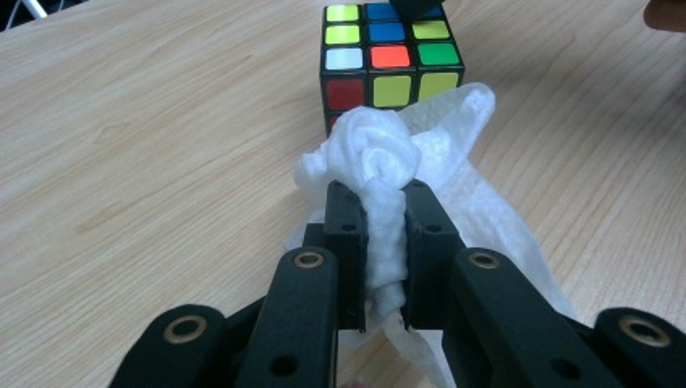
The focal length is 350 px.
Input: Using depth, how far is the cube seen at (390, 55) from point (659, 185)?
[a] 14.2 cm [b] 134.6 cm [c] 63.6 cm [d] 30.0 cm
Output: [a]
Input: Which is nearer to us in this shot, the cube seen at (390, 55) or point (536, 194)?
[a] the cube seen at (390, 55) [b] point (536, 194)
Output: [a]
Input: Could you check which is nearer to the camera, point (251, 312) or point (342, 204)?
[a] point (342, 204) [b] point (251, 312)
Output: [b]
Input: What's the distance to point (334, 46) from the camera position?
[a] 14.2 cm [b] 8.5 cm
Output: [a]
Input: What depth would a depth sensor at the camera report for point (636, 154)?
[a] 4.2 cm [b] 8.5 cm [c] 35.9 cm [d] 17.5 cm
Output: [d]
Input: How far is point (133, 332) from where the picture was taken?
[a] 3.8 cm [b] 7.2 cm [c] 25.4 cm [d] 13.5 cm
Output: [d]
Input: Depth to point (659, 185), please.
[a] 16.3 cm [b] 8.1 cm
Output: [a]
